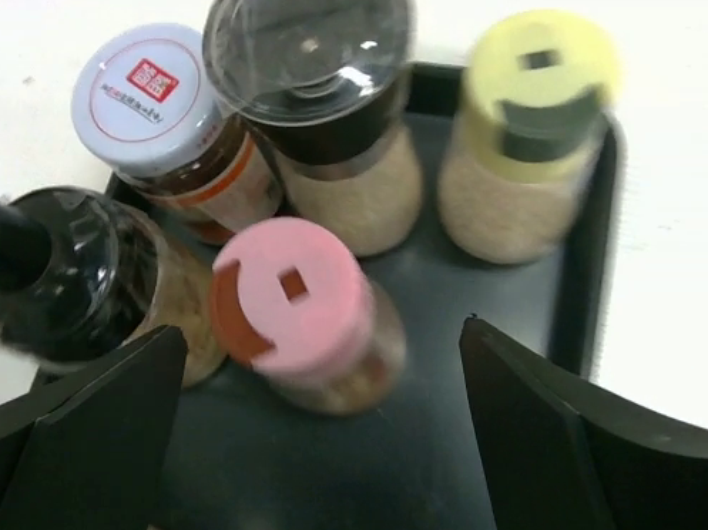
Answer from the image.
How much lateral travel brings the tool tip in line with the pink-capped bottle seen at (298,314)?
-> 0.7 cm left
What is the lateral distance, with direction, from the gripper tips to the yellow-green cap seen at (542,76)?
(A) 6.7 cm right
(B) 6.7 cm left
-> A
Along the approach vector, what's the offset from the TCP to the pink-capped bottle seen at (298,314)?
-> 1.1 cm
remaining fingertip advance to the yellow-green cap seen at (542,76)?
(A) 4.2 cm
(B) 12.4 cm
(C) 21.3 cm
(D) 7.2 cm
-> D
